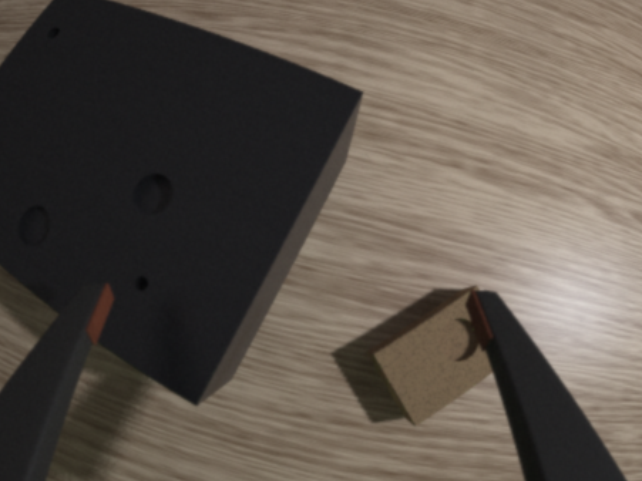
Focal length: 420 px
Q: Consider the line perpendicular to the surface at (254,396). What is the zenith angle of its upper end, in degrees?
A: ~0°.
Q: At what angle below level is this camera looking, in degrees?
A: ~78°.
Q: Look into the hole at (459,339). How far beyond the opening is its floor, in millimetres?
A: ~5mm.
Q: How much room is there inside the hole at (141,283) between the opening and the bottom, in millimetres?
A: ~7mm.
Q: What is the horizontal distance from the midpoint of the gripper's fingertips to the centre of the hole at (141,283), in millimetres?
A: ~52mm.
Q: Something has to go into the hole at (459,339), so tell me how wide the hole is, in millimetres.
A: ~21mm.
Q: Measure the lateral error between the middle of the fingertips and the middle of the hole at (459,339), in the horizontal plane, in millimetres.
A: ~79mm.
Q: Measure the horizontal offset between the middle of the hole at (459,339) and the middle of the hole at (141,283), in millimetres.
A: ~131mm.
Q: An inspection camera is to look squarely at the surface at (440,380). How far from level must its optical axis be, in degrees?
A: ~90°.
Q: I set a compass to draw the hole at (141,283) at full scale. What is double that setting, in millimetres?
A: ~5mm.
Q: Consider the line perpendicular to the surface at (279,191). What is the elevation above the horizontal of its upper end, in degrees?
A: ~90°.
